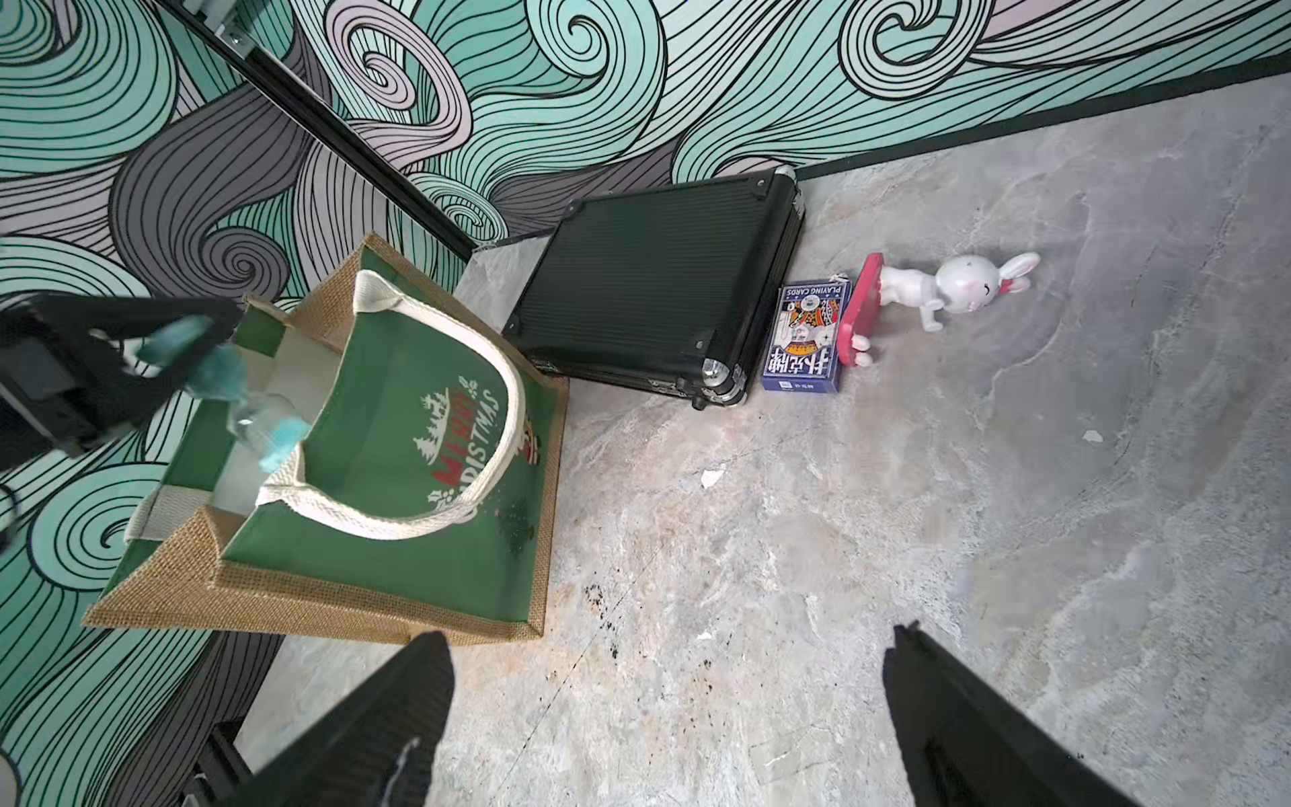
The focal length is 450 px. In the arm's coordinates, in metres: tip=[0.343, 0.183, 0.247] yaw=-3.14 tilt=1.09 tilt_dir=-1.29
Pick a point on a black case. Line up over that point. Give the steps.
Black case: at (647, 300)
Going straight down, the gripper lands at: (845, 689)
Offset right in the image ≈ -0.107 m
Offset up in the image ≈ 0.289 m
Image right, in the arm's axes = (cos(yaw), sin(yaw)) = (cos(-3.14), sin(-3.14)) = (-1.000, -0.002)
Image up, in the arm's axes = (-sin(yaw), cos(yaw)) = (0.002, -1.000)
Move = offset right × image right + offset up × image up = -0.107 × (-1.000, -0.002) + 0.289 × (0.002, -1.000) = (0.108, -0.289) m
New position = tip + move = (0.343, 0.183) + (0.108, -0.289) = (0.451, -0.106) m
Length of the move = √(0.108² + (-0.289)²) = 0.309 m
Already lined up (within 0.02 m)? 0.309 ≥ 0.02, so no
